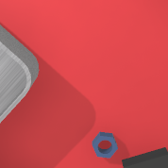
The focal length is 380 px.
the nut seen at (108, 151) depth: 325 millimeters
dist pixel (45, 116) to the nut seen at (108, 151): 62 millimeters
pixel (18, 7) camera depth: 304 millimeters
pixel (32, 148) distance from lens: 331 millimeters
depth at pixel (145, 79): 317 millimeters
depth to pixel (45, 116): 325 millimeters
